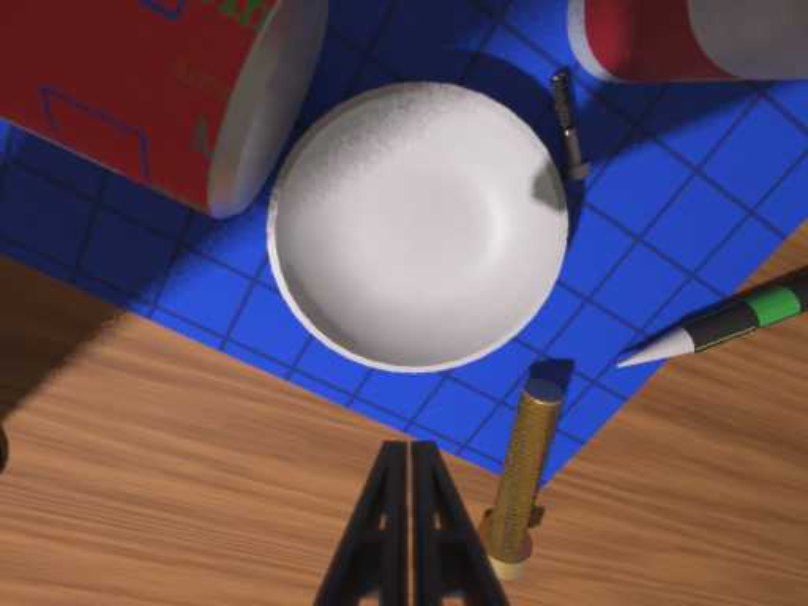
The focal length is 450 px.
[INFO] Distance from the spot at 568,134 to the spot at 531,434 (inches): 5.2 in
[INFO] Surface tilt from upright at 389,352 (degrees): 33°
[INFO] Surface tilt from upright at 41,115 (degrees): 50°
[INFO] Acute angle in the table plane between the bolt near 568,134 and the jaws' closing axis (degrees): 70°
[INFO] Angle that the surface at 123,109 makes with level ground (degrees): 19°
